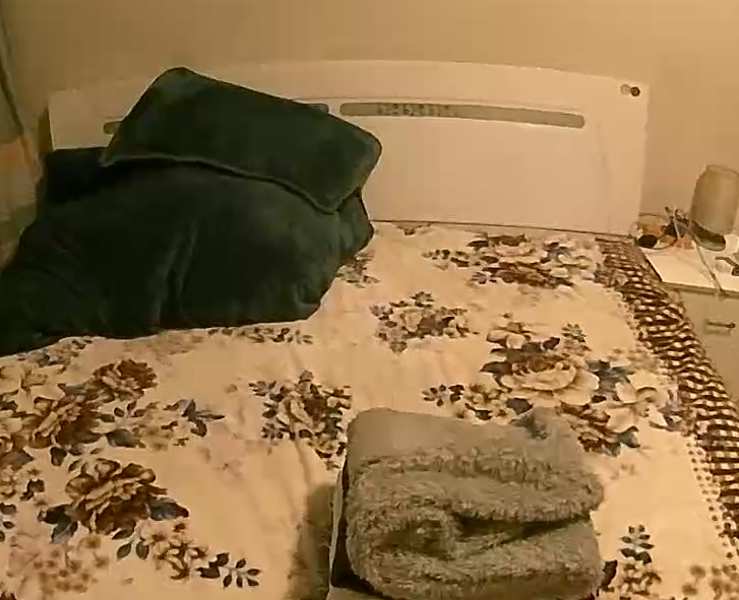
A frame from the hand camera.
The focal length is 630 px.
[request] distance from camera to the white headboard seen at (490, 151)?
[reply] About 1.67 metres.
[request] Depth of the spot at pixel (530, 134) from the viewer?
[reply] About 1.64 metres.
